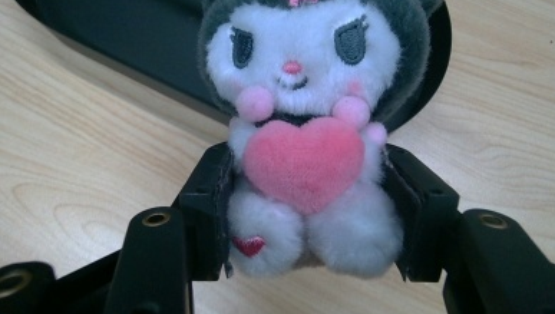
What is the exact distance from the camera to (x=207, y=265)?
79 mm

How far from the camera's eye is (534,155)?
0.645 feet

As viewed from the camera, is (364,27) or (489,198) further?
(489,198)

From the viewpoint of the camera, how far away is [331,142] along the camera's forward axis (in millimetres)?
78

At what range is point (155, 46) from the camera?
21.2cm

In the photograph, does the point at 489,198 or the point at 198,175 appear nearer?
the point at 198,175

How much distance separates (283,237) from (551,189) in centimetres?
20.1

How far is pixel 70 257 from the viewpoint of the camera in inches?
7.11

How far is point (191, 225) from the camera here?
77mm

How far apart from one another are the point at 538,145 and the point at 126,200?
10.31 inches

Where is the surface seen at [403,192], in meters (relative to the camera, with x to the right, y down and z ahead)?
(0.034, 0.010, 0.084)

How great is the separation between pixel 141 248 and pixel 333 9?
71 millimetres

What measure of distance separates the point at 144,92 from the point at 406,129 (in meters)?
0.17

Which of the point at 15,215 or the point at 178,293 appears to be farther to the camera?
the point at 15,215

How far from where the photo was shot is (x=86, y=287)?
6.4 centimetres

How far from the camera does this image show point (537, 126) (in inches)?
7.92

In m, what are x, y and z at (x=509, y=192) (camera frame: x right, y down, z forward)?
(0.144, 0.022, 0.191)
